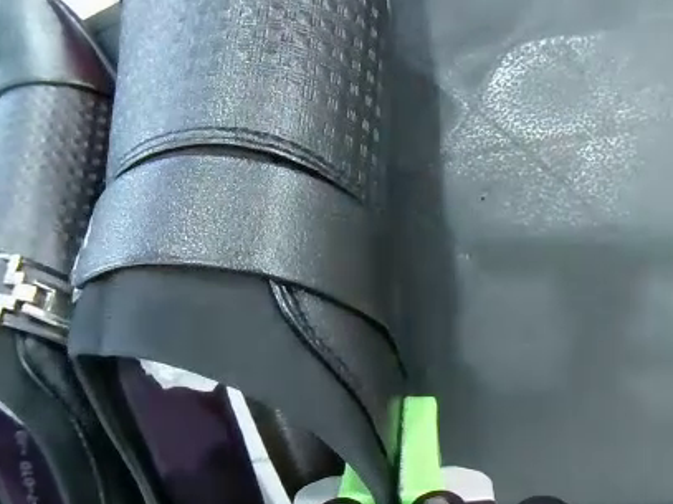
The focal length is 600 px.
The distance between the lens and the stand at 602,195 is 180 mm.
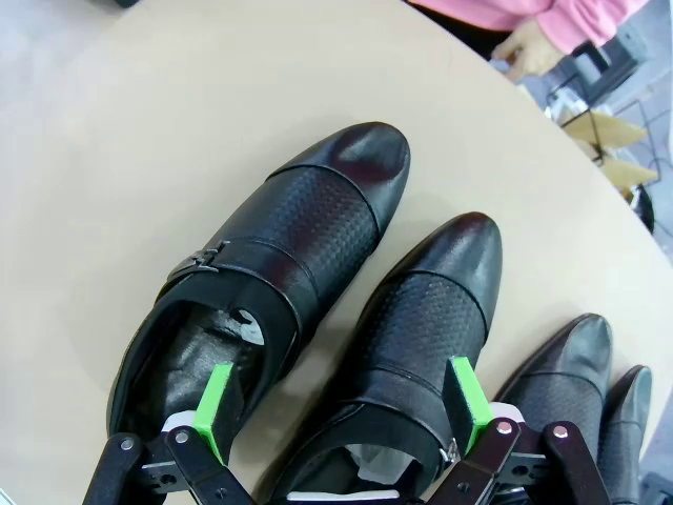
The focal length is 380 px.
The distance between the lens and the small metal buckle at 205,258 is 181 mm.
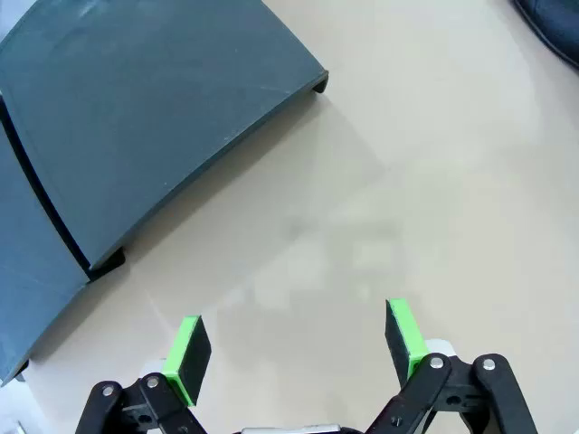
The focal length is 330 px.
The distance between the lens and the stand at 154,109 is 197 mm.
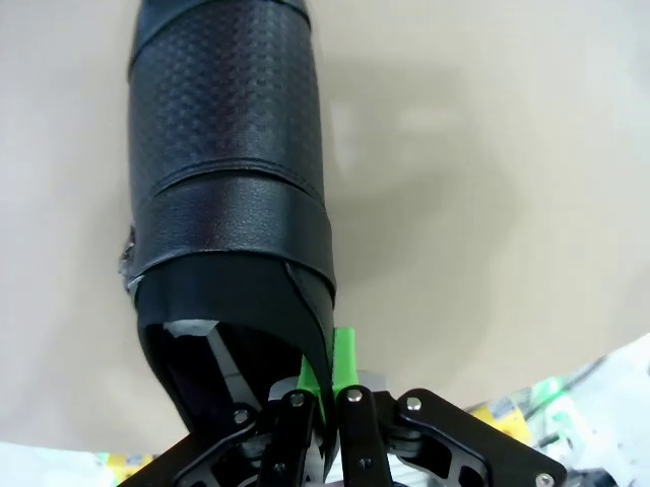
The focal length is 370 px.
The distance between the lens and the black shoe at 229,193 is 107 mm.
